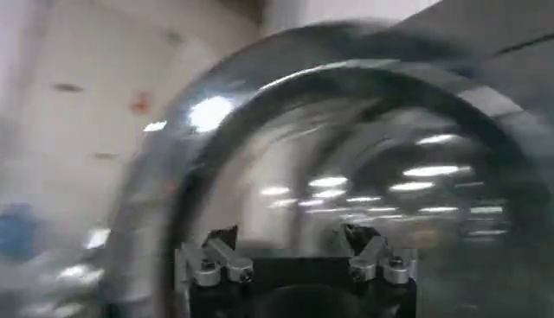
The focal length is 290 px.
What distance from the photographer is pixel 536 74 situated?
1.243 feet

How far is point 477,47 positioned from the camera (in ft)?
1.494

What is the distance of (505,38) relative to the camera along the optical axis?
423mm

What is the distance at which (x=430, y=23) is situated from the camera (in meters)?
0.545
